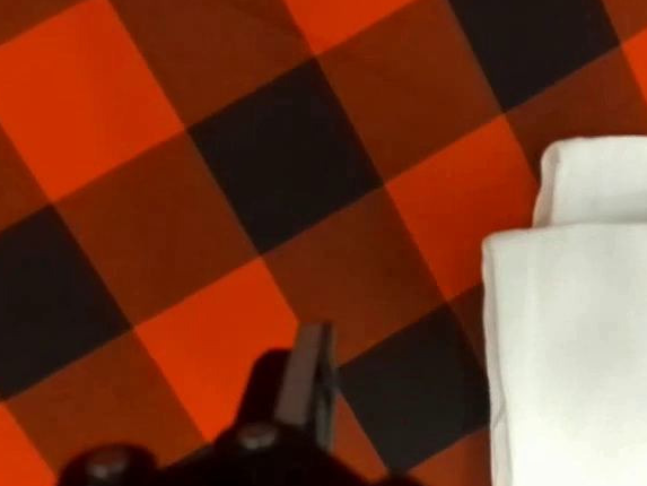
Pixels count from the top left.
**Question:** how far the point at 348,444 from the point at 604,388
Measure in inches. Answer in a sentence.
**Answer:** My estimate is 3.0 inches.

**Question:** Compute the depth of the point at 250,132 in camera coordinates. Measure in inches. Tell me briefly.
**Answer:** Approximately 9.1 inches.

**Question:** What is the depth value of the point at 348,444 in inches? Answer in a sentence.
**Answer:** The point at 348,444 sits about 9.7 inches away.

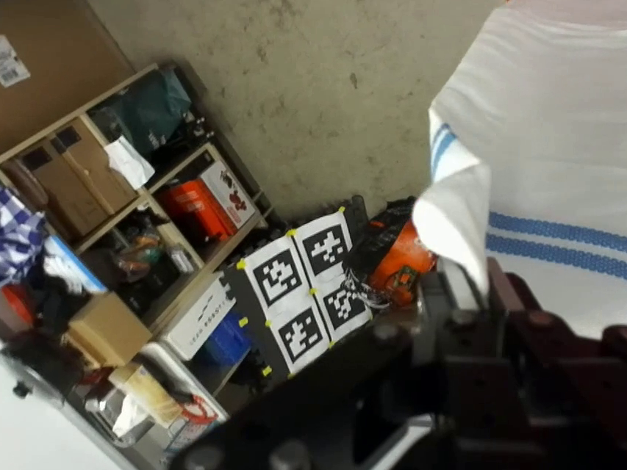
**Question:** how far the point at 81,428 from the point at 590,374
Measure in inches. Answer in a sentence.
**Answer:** My estimate is 82.5 inches.

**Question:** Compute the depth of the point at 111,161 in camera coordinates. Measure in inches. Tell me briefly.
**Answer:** Approximately 75.6 inches.

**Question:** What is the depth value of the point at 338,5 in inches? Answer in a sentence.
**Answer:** The point at 338,5 sits about 66.9 inches away.

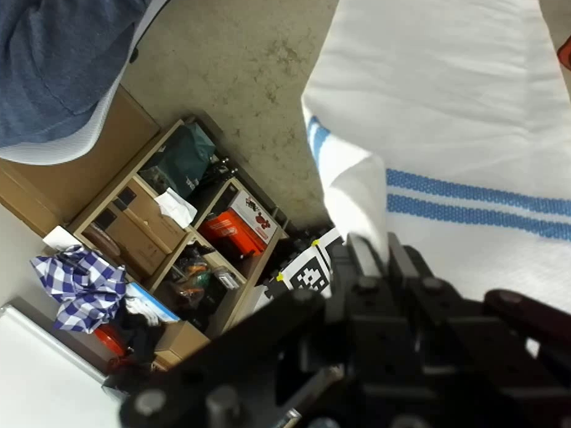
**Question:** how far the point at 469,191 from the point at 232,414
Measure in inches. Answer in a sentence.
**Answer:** My estimate is 6.0 inches.

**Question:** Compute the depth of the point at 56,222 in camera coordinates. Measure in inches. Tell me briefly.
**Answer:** Approximately 67.3 inches.

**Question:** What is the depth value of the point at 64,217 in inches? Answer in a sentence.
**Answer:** The point at 64,217 sits about 68.1 inches away.

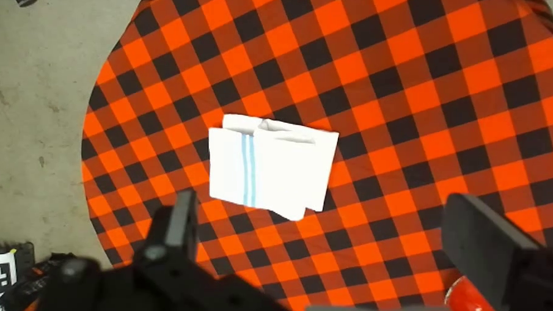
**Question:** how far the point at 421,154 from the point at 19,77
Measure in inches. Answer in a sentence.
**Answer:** My estimate is 65.2 inches.

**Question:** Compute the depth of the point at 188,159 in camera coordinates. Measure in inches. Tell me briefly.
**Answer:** Approximately 32.2 inches.

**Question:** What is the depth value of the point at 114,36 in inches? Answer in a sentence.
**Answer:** The point at 114,36 sits about 62.6 inches away.

